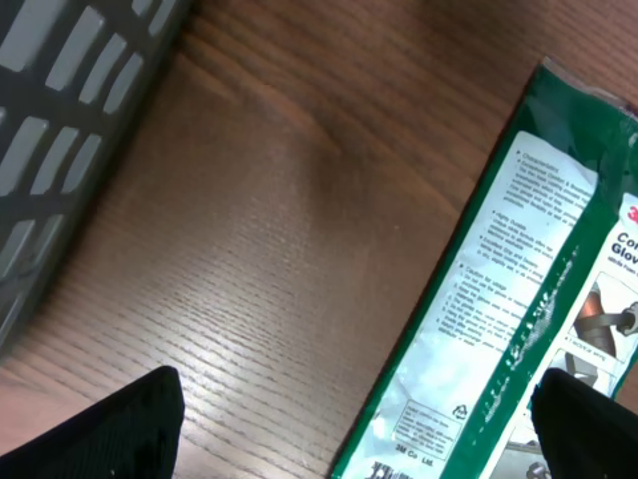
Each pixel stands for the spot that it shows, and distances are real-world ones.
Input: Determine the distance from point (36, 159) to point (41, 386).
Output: 14.9 centimetres
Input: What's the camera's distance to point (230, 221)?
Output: 23.3 centimetres
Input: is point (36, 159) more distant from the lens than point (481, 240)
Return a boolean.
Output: false
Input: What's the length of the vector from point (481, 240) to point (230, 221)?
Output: 13.4 centimetres
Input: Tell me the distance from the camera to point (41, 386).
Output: 23.7 centimetres
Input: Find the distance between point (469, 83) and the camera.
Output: 23.0 centimetres
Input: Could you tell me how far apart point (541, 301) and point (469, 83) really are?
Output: 12.5 centimetres
